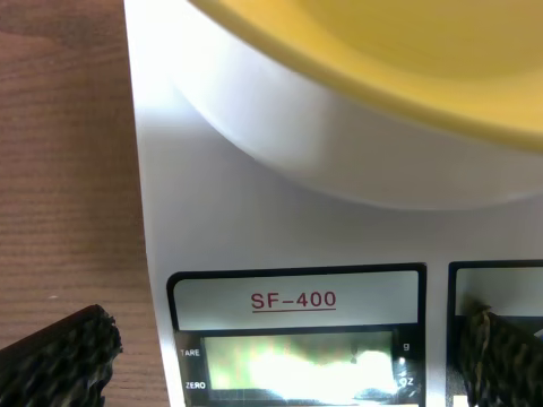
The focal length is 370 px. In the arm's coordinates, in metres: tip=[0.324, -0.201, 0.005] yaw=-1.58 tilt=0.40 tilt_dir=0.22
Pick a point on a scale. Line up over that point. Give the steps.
Scale: at (360, 271)
Where the gripper would land: (291, 329)
Offset right in the image ≈ 0.018 m
Offset up in the image ≈ 0.017 m
Image right, in the arm's axes = (cos(yaw), sin(yaw)) = (cos(-1.58), sin(-1.58)) = (-0.009, -1.000)
Image up, in the arm's axes = (-sin(yaw), cos(yaw)) = (1.000, -0.009)
Move = offset right × image right + offset up × image up = 0.018 × (-0.009, -1.000) + 0.017 × (1.000, -0.009) = (0.017, -0.018) m
New position = tip + move = (0.324, -0.201) + (0.017, -0.018) = (0.341, -0.219) m
Distance to move = √(0.017² + (-0.018)²) = 0.025 m
Lined up before moving (within 0.02 m)? 0.025 ≥ 0.02, so no
